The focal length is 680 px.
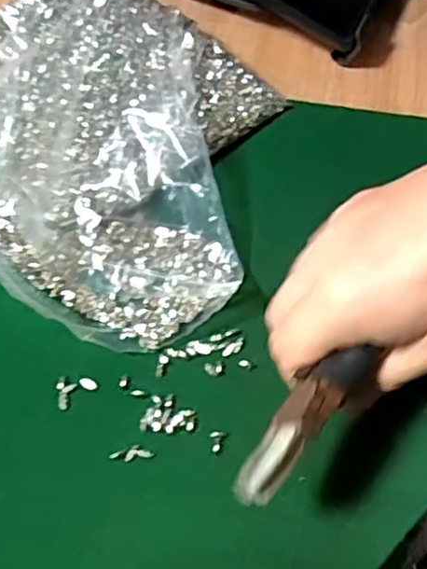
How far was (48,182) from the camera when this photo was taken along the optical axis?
0.311m

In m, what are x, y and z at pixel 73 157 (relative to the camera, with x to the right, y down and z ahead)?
(-0.062, -0.057, 0.311)

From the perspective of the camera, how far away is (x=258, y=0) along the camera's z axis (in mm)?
331

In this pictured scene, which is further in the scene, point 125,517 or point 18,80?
point 18,80

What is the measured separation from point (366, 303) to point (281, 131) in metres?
0.139

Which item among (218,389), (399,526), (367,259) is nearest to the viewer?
(367,259)

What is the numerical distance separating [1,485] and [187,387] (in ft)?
0.272

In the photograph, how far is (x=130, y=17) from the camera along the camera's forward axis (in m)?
0.324

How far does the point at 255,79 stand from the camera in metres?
0.331

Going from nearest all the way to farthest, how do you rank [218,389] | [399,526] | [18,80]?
[399,526] → [218,389] → [18,80]

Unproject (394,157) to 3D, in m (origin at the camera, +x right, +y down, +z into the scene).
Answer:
(0.087, -0.061, 0.324)

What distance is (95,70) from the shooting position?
0.314 metres

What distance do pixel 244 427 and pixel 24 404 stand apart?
92 mm

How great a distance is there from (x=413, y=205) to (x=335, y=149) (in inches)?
4.38

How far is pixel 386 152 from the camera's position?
0.324 m

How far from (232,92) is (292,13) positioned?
49 mm

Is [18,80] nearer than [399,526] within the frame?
No

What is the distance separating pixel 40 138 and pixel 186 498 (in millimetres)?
171

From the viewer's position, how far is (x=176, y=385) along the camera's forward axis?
286mm

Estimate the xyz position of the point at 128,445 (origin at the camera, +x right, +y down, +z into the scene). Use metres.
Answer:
(-0.034, 0.065, 0.277)

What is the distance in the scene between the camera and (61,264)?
1.011 feet

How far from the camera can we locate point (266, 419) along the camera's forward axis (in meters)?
0.278
